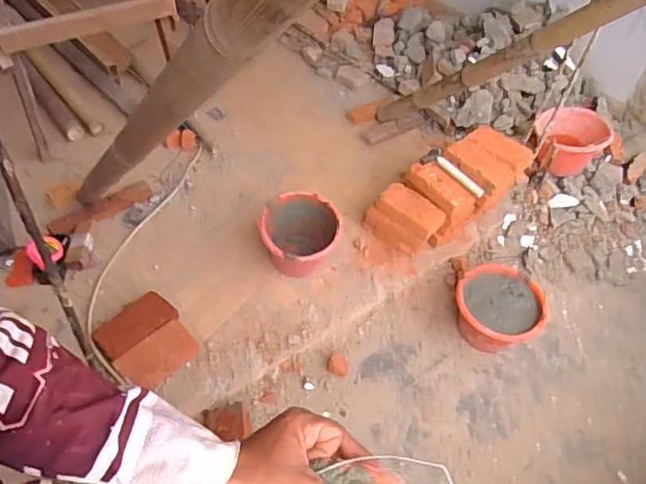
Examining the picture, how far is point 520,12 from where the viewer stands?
2453 millimetres

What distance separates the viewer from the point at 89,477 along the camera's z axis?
412 mm

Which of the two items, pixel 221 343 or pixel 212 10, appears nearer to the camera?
pixel 212 10

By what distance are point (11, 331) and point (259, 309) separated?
4.124ft

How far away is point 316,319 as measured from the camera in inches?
63.07

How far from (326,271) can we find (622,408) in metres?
0.932

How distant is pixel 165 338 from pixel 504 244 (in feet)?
3.932

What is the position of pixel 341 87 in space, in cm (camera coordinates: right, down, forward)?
(8.8, -73.3, 261.3)

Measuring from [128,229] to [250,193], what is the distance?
43.5 cm

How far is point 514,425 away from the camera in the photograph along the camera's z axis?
153.6 cm

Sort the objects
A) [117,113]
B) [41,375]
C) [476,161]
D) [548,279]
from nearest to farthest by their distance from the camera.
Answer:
[41,375]
[476,161]
[548,279]
[117,113]

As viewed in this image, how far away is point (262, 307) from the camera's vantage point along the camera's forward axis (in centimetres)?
163.5

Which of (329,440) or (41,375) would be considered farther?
(329,440)

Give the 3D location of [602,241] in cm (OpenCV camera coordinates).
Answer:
(99.3, -0.2, 201.0)

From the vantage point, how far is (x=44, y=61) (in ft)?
7.634

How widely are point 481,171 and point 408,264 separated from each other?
1.221 ft

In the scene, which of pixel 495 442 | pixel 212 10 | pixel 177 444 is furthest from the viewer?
pixel 495 442

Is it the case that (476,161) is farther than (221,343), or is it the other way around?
(476,161)

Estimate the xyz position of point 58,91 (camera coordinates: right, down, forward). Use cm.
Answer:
(-111.1, -63.4, 227.5)

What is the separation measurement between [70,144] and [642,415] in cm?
211.9

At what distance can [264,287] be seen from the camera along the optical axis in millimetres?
1771

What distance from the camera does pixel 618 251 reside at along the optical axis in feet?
6.543

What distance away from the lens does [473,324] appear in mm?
1556
